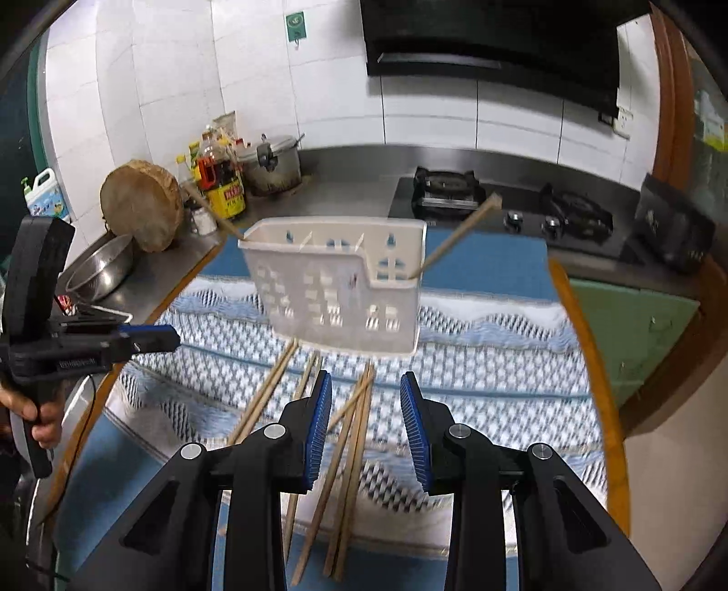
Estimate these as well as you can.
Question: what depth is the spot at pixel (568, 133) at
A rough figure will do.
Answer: 26 inches

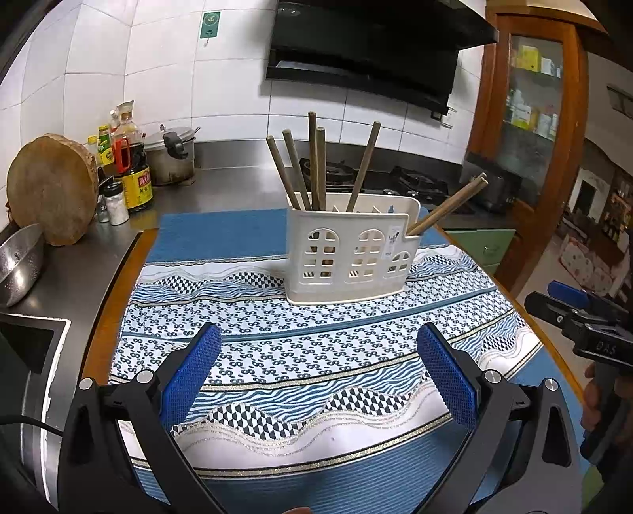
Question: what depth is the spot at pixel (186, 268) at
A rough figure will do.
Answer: 15 inches

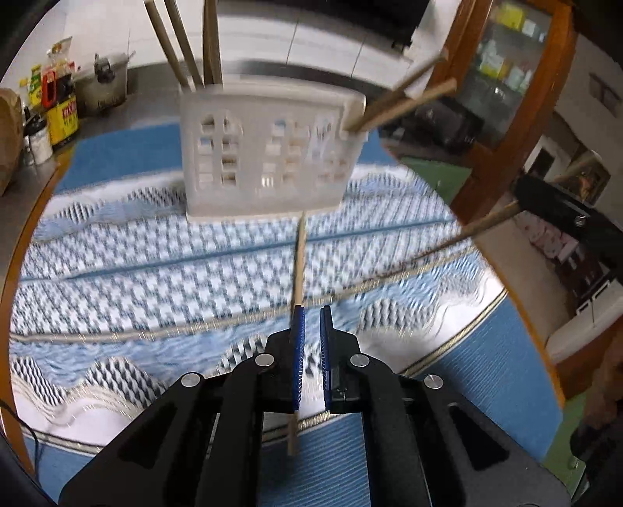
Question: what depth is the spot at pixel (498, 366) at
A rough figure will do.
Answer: 8 inches

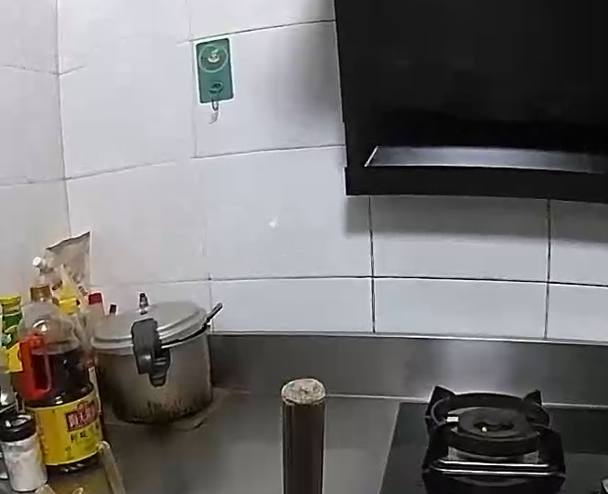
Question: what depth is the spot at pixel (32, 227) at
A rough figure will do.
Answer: 43 inches

